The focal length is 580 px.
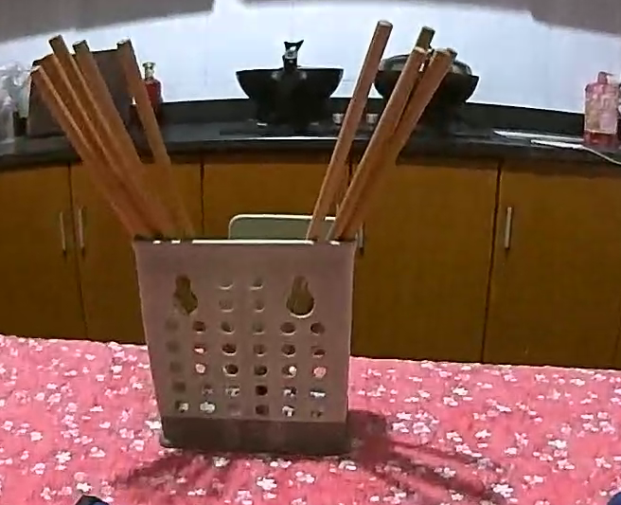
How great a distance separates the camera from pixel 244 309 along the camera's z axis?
33.9cm

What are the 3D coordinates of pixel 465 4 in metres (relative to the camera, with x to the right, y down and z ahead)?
(0.509, -0.869, 1.841)

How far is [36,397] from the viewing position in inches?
16.95

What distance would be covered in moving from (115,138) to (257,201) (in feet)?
3.878

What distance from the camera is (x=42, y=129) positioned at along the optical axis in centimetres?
195.2

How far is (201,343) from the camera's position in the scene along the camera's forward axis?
0.349 m

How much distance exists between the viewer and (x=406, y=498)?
31.5 centimetres

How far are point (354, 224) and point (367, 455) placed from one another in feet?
0.500

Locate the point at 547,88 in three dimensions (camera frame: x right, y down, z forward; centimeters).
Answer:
(81.3, -59.6, 188.1)

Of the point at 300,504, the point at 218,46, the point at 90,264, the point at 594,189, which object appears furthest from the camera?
the point at 218,46

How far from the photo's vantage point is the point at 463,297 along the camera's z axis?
1507 mm

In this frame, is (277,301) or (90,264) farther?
(90,264)

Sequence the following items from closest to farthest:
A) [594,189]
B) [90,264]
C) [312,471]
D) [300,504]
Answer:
[300,504] < [312,471] < [594,189] < [90,264]

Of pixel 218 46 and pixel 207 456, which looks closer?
pixel 207 456

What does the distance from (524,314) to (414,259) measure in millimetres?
347

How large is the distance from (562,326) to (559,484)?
130.6 cm

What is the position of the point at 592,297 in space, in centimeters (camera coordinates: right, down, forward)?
(77.5, 11.1, 147.9)

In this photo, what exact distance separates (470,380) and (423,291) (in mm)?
1059

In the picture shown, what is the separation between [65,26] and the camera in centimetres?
194.4

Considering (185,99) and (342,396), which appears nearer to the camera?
(342,396)

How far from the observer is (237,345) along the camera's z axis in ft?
1.142

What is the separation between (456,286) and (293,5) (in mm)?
1110

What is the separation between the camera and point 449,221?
1460 millimetres
